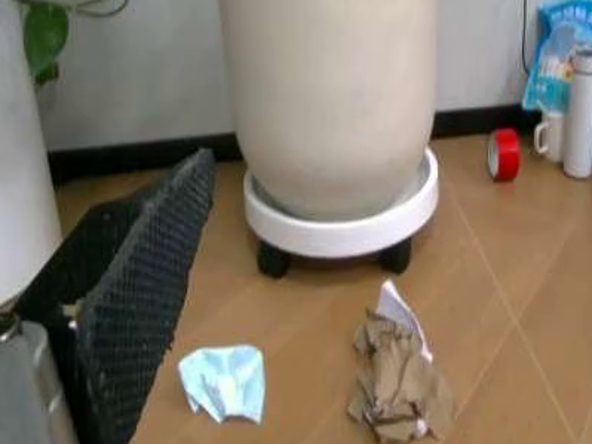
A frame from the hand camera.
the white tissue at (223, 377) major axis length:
11 cm
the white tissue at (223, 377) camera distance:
68 cm
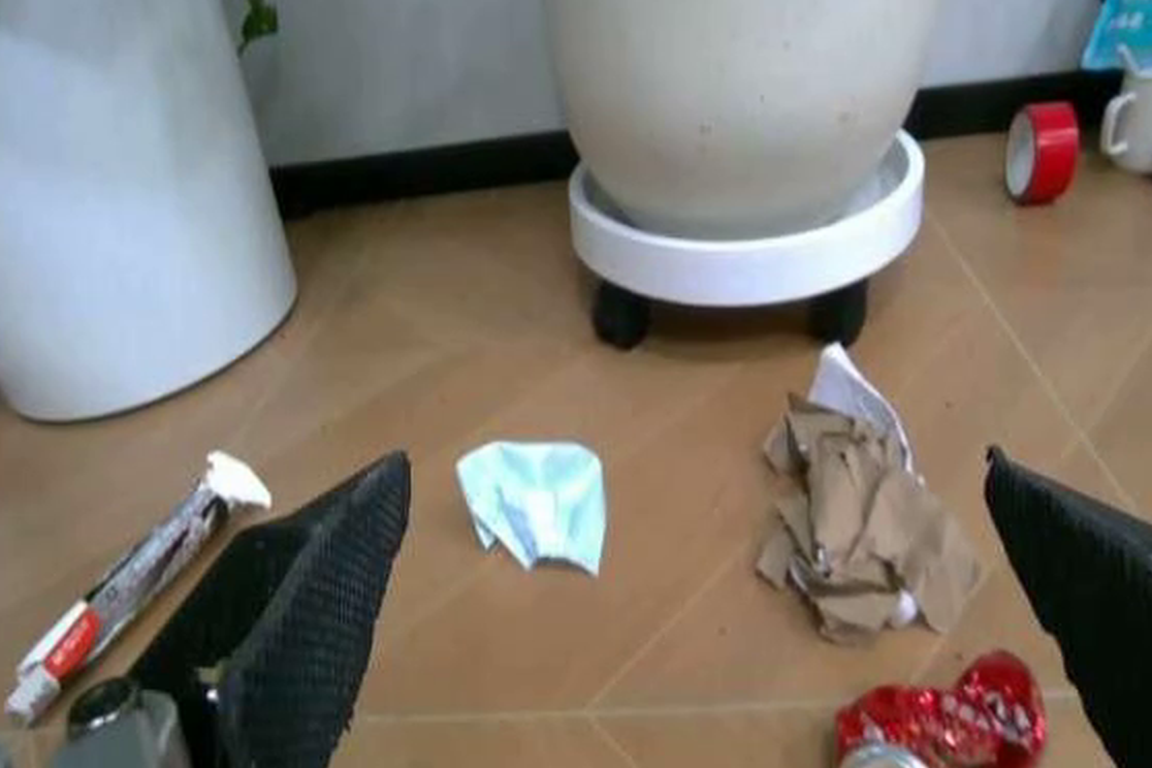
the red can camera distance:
35 cm
